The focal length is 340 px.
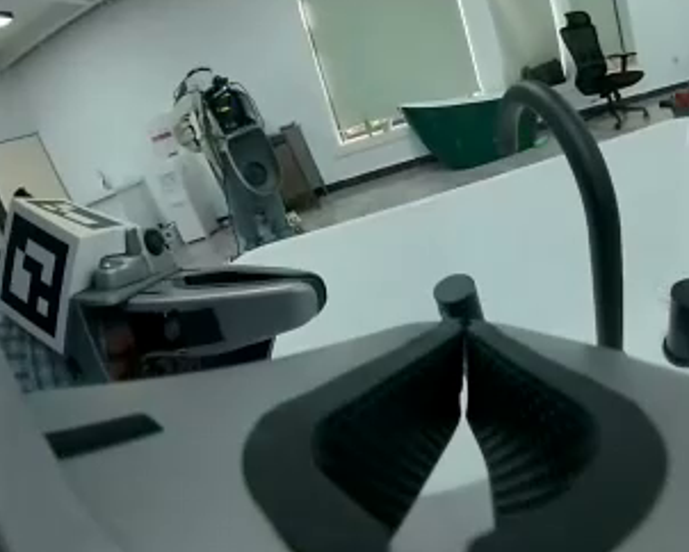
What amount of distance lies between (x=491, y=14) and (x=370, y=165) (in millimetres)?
2067

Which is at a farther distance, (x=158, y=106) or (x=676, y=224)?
(x=158, y=106)

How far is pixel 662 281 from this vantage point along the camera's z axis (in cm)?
76.7

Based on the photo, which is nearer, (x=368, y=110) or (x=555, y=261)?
(x=555, y=261)

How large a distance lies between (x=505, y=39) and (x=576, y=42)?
764 mm

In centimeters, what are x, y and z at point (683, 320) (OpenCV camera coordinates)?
(28.7, 6.8, 22.3)

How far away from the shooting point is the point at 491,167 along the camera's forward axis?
8.570 feet

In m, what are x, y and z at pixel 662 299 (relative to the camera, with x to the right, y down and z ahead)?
(0.874, 0.147, 0.743)

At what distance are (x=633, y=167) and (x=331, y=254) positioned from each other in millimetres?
934

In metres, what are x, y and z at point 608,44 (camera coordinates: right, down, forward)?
(2.897, -2.481, 2.449)

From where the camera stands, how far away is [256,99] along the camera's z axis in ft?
10.767

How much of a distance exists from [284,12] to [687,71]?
15.898 ft

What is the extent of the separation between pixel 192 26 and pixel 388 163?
8.281 feet

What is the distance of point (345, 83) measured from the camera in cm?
313.3

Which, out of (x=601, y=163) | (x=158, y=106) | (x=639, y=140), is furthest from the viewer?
(x=158, y=106)

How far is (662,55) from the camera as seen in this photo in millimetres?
2206

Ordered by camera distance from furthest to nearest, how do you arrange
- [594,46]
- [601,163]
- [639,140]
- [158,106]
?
1. [158,106]
2. [594,46]
3. [639,140]
4. [601,163]

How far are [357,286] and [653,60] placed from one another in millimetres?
4303

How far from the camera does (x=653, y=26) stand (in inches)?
80.93

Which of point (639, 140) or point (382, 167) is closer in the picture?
point (639, 140)

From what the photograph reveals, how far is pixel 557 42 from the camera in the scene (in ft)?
8.339

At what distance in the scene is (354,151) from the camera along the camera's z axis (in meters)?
3.436

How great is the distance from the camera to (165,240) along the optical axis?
3.729 meters
